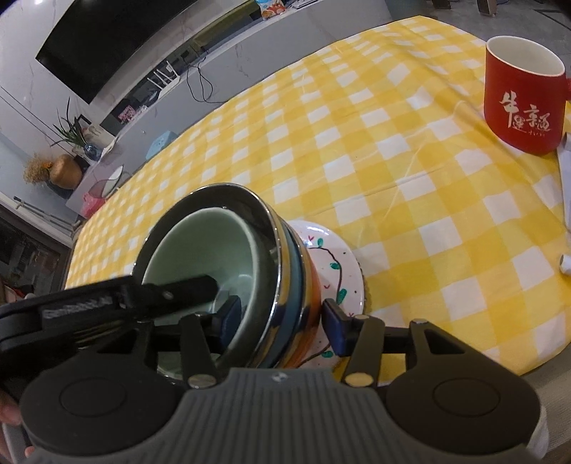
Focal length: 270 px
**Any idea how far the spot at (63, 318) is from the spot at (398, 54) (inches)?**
17.4 inches.

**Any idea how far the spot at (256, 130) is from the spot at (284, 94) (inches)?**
3.4 inches.

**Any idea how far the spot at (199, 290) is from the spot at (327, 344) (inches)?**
3.8 inches.

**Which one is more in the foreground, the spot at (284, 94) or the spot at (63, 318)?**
The spot at (63, 318).

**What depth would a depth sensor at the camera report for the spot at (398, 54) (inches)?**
11.2 inches.

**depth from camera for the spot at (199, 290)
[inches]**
5.7 inches.

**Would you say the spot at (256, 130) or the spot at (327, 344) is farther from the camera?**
The spot at (256, 130).

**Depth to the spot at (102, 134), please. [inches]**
66.3 inches.

